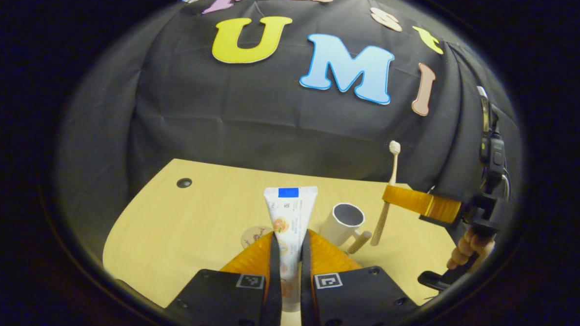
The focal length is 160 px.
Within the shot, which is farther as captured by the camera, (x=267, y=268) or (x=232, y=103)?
(x=232, y=103)

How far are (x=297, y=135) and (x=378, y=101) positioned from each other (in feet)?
1.36

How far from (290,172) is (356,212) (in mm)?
442

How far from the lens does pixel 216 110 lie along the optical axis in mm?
592

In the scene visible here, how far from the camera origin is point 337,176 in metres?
0.75

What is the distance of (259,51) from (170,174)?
67.4 centimetres

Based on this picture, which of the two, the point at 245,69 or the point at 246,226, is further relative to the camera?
the point at 245,69

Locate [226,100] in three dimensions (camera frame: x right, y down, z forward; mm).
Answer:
(-266, -302, 572)

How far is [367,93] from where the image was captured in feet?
1.81

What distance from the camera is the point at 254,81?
54.2cm

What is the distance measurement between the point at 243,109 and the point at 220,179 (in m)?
0.33

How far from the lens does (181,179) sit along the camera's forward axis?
484 millimetres

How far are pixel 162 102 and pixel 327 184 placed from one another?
36.67 inches

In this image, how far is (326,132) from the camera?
648 millimetres

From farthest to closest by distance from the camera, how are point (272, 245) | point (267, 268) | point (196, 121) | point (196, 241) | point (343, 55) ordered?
point (196, 121) → point (343, 55) → point (196, 241) → point (272, 245) → point (267, 268)

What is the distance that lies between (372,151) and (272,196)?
28.18 inches

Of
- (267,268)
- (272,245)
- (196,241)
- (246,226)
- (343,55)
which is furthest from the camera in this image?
(343,55)

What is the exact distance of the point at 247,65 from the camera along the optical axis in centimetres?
50.6

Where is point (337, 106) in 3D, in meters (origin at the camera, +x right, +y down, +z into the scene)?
(0.198, -0.268, 0.594)

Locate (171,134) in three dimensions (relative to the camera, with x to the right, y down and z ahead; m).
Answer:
(-0.607, -0.168, 0.627)

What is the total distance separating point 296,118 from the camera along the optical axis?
619mm

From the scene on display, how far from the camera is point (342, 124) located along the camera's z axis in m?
0.63

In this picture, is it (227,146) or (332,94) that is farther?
(227,146)
